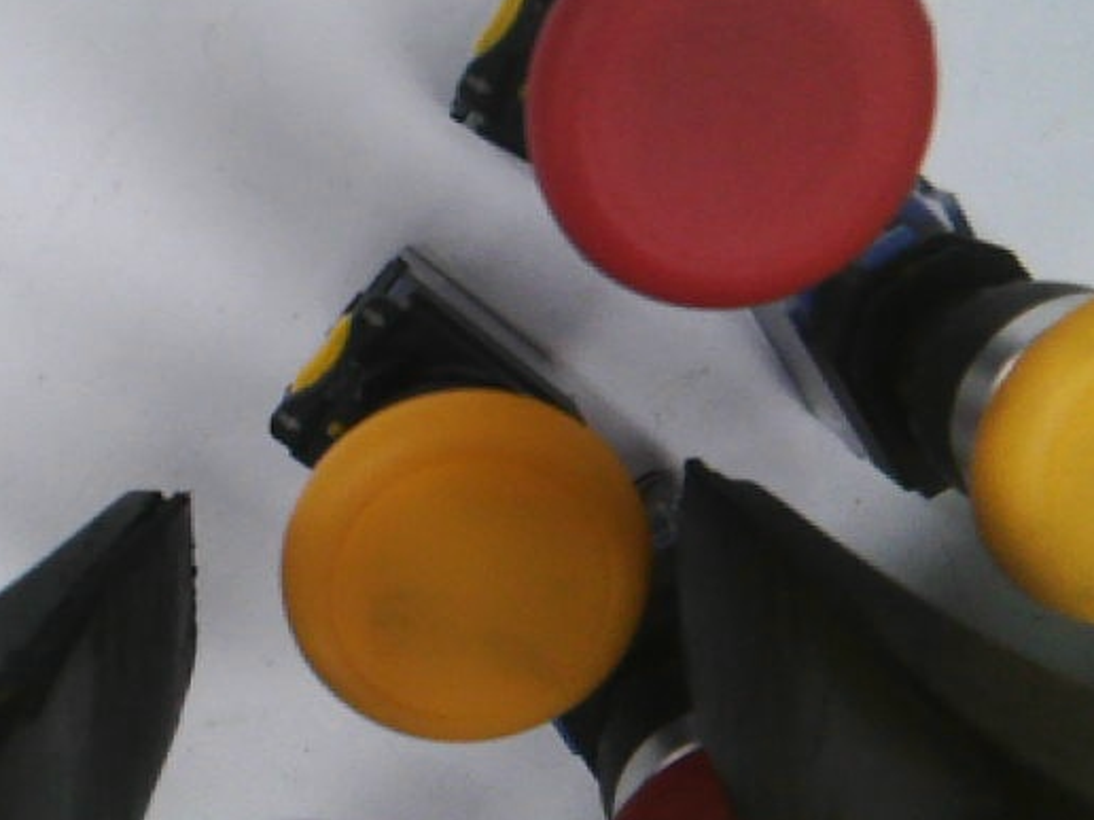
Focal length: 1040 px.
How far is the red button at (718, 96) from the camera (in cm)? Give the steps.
Real span ≈ 3.8 cm
Edge pixels: (526, 96), (933, 96)
Span in the image = 933 - 526 = 407 px
Distance = focal length * real span / span in the image = 1040 * 3.8 / 407 = 9.7 cm
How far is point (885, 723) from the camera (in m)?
0.078
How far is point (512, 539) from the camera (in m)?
0.105
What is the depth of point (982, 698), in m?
0.074
